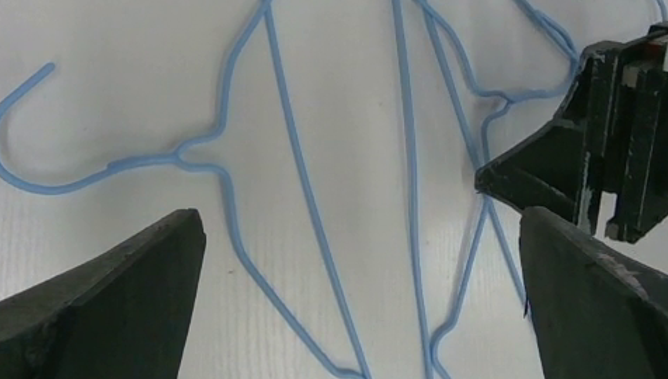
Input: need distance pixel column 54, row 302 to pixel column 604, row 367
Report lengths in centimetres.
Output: 8.4cm
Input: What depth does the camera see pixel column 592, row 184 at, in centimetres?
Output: 28.4cm
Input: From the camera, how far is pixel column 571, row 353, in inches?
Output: 4.4in
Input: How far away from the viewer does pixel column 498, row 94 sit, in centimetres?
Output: 39.2cm
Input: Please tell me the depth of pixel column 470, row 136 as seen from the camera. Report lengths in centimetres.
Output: 38.1cm
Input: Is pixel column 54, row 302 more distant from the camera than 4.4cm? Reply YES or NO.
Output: YES
